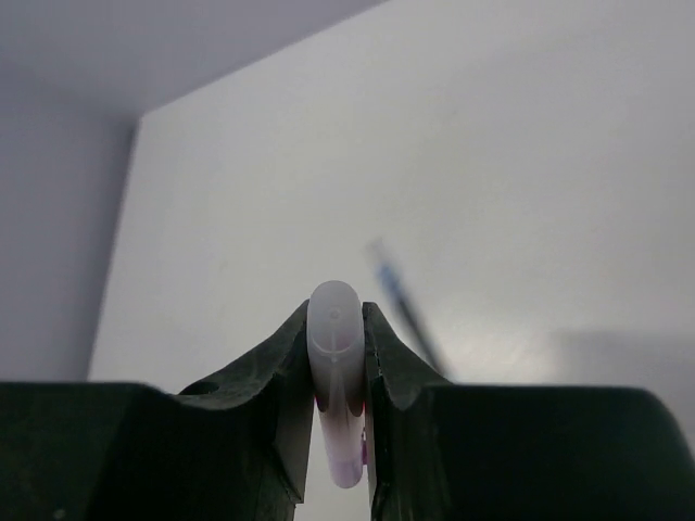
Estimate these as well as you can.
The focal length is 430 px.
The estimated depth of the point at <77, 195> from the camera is 70.3 cm.
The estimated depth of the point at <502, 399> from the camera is 3.3 cm.
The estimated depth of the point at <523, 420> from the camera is 3.2 cm.
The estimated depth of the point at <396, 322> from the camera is 34.1 cm.
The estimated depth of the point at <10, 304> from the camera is 62.4 cm.
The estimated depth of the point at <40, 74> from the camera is 58.1 cm.
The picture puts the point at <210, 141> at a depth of 57.0 cm.
